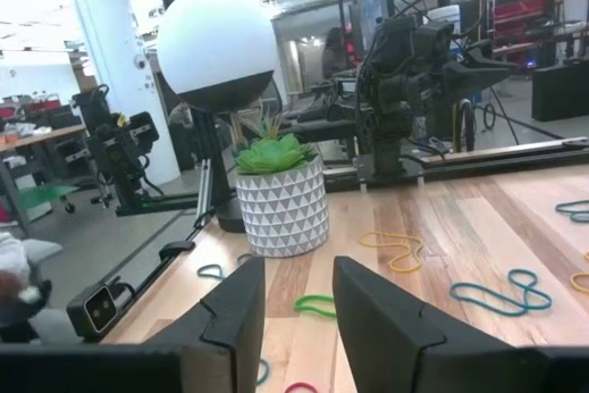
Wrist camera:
Along the tool axis, the patterned white pot @ 282,198 sits beyond the tool tip by 382 millimeters.
